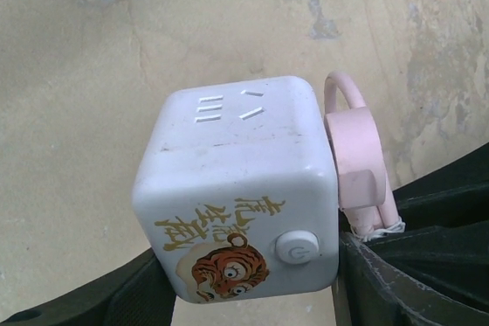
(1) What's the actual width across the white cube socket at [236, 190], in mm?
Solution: 54 millimetres
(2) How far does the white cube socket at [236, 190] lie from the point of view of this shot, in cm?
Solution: 9.7 centimetres
